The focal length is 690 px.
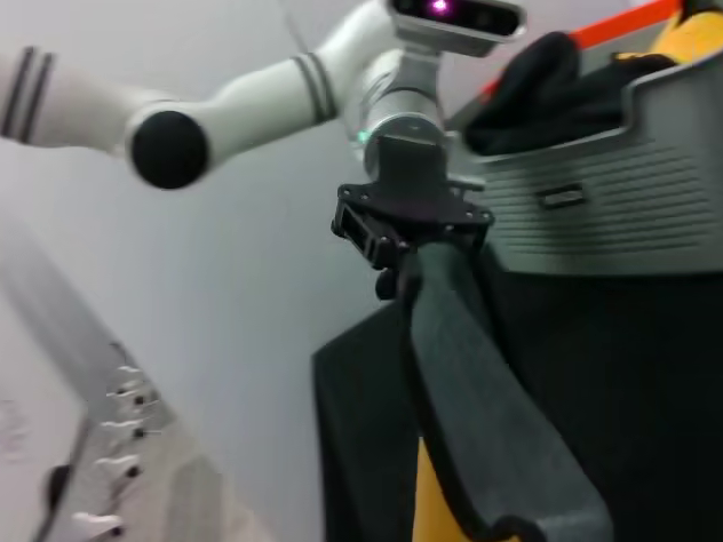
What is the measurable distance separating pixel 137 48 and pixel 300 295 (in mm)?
345

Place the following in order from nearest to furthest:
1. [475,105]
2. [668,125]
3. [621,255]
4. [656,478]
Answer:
[656,478] → [668,125] → [621,255] → [475,105]

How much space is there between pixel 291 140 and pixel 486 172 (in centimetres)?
25.1

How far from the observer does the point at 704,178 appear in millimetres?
554

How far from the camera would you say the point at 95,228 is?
824 millimetres

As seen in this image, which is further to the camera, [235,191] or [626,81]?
[235,191]

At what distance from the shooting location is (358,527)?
24.33 inches

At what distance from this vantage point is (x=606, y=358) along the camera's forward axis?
0.581 m

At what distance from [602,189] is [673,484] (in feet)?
0.900

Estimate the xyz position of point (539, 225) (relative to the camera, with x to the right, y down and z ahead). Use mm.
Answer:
(181, -46, 705)

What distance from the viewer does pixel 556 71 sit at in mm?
671

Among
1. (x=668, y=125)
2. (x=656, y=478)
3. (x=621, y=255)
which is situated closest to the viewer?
(x=656, y=478)

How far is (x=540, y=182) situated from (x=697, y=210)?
5.62 inches

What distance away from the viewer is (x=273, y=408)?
922mm

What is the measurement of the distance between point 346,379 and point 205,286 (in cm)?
21.8

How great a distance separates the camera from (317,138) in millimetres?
840

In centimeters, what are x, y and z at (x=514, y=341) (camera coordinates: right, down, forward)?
(14.8, 6.8, 67.1)

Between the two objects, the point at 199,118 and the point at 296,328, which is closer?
the point at 199,118

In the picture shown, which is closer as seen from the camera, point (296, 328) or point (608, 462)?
point (608, 462)

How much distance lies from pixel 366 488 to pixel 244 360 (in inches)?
12.28

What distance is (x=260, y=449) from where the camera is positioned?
0.934 meters

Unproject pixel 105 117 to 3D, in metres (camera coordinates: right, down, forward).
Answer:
(-0.190, -0.115, 0.524)

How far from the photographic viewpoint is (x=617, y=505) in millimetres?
450
